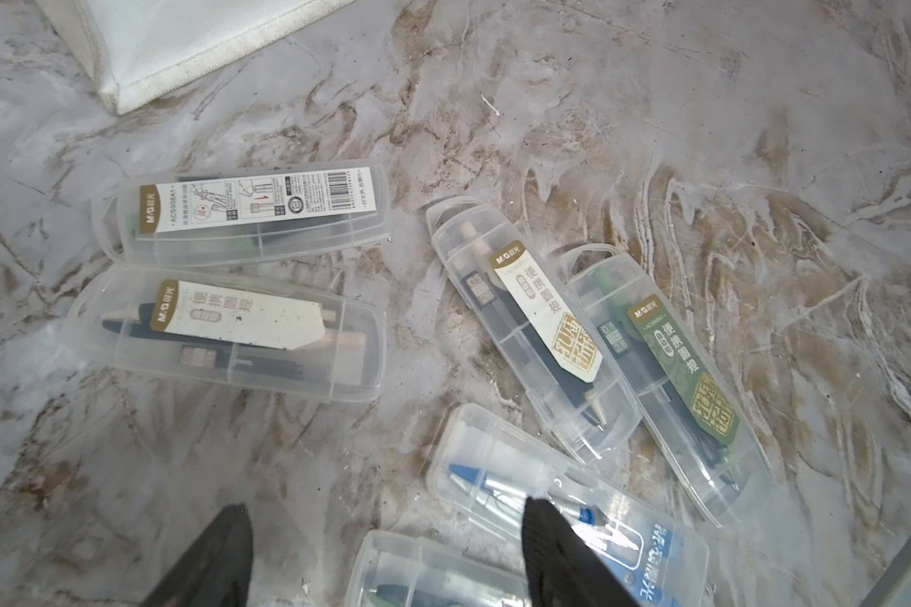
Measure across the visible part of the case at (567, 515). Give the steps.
Actual size ≈ 13.7 cm
Endpoints: (439, 442), (701, 592)
Apparent size = sqrt((701 - 439)^2 + (592 - 442)^2) = 302 px
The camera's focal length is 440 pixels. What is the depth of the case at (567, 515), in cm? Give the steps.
Depth = focal length * actual size / apparent size = 440 * 13.7 / 302 = 20.0 cm
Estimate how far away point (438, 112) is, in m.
0.268
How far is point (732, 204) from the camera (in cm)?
27.8
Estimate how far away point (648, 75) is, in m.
0.303
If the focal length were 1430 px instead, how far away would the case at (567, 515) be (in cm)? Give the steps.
Depth = focal length * actual size / apparent size = 1430 * 13.7 / 302 = 64.9 cm
